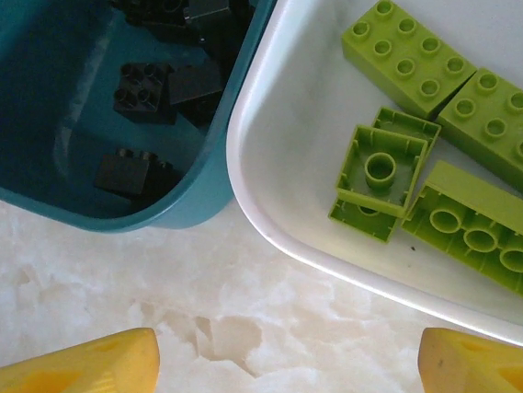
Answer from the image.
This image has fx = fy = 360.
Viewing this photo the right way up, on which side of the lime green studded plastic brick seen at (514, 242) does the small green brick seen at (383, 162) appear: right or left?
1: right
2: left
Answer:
2: left
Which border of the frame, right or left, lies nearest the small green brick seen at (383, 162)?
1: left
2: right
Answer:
2: right
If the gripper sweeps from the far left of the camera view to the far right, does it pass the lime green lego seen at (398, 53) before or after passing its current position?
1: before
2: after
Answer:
2: after
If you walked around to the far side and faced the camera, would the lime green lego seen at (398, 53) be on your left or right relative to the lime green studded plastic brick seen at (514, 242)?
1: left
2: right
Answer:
2: right
